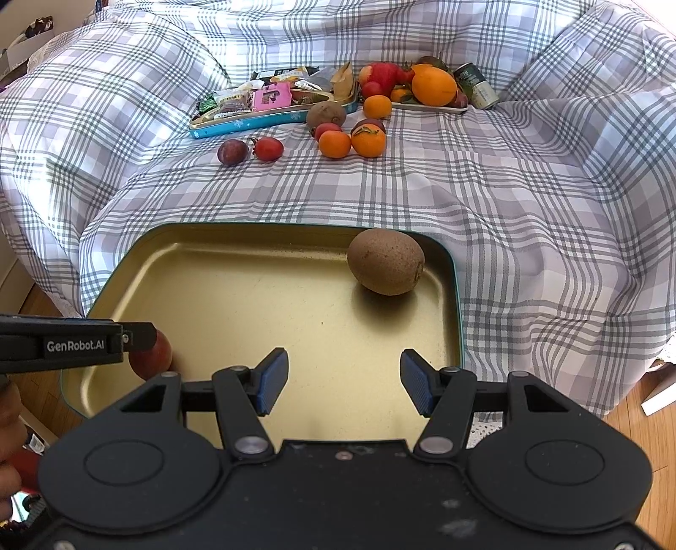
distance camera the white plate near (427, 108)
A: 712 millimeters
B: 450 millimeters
B
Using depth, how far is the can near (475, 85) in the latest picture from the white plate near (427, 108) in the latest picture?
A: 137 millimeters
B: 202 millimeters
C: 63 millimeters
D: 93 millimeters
A
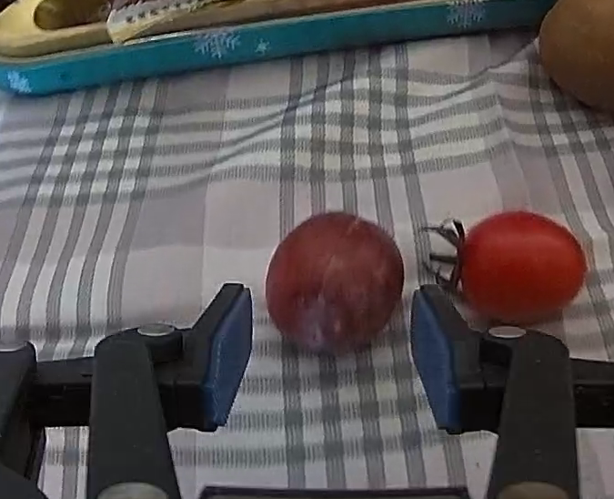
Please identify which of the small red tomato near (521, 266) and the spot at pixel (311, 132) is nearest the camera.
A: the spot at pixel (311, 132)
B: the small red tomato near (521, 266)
B
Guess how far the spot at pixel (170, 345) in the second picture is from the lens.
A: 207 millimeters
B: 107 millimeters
B
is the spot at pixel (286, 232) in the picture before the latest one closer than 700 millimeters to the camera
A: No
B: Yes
B
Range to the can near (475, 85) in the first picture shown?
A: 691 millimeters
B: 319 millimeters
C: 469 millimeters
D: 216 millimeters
C
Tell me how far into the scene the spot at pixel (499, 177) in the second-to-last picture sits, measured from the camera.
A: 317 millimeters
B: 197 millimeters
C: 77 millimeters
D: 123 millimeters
A
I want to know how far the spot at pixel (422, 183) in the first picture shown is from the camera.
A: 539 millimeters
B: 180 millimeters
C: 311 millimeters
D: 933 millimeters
C
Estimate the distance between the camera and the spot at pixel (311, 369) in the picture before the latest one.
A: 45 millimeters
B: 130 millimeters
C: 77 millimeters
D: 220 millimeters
D
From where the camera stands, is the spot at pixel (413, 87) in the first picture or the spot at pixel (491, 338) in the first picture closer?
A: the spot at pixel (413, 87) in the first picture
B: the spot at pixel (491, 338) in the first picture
B
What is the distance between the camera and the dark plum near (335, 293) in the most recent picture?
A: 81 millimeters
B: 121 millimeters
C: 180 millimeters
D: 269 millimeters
C
